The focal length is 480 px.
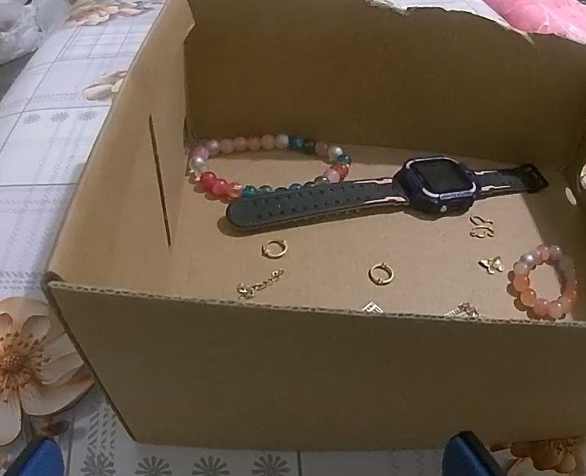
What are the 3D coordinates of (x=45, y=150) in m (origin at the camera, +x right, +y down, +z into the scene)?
(-0.178, -0.070, 0.311)

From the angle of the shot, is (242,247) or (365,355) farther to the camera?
(242,247)

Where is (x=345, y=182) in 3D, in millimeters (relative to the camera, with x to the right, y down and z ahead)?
(32, -34, 288)

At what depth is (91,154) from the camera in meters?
0.130

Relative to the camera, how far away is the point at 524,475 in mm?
185

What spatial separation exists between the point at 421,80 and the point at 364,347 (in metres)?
0.234

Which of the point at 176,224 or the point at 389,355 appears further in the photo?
the point at 176,224

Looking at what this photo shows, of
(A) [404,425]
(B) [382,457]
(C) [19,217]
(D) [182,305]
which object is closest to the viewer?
(D) [182,305]

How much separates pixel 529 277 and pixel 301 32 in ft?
0.657

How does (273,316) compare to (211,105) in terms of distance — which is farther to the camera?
(211,105)

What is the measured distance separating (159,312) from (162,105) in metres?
0.144

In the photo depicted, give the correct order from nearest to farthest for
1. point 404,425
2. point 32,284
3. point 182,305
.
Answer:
point 182,305 → point 404,425 → point 32,284

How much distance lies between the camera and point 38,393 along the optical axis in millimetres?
189

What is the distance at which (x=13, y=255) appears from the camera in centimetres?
24.3

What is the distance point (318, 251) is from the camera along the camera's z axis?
0.866 feet

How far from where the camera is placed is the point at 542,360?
0.126 metres

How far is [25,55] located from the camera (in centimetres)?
144.2

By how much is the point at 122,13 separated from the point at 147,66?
413mm

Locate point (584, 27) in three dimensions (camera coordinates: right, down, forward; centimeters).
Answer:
(47.1, -35.7, 61.0)

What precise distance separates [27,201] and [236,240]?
0.469 feet

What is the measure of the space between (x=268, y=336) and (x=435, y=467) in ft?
0.422

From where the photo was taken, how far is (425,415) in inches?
6.15

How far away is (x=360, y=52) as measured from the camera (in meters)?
0.283
